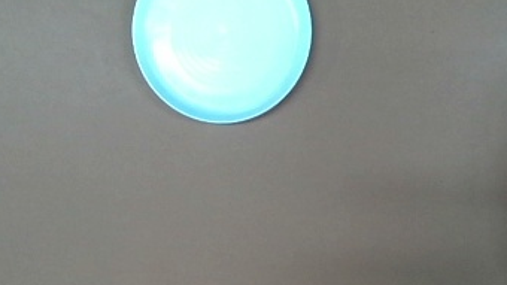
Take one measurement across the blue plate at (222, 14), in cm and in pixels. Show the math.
Physical size ≈ 18.4 cm
Edge pixels: (133, 30), (310, 30)
Size in pixels = 310 - 133 = 177 px
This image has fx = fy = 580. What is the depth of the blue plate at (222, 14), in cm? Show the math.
Depth = focal length × physical size / size in pixels = 580 × 18.4 / 177 = 60.3 cm
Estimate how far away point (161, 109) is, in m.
0.627
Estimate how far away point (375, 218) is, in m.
0.642
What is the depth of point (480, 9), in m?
0.602
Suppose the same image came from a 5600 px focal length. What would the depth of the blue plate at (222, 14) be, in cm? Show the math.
Depth = focal length × physical size / size in pixels = 5600 × 18.4 / 177 = 582.1 cm
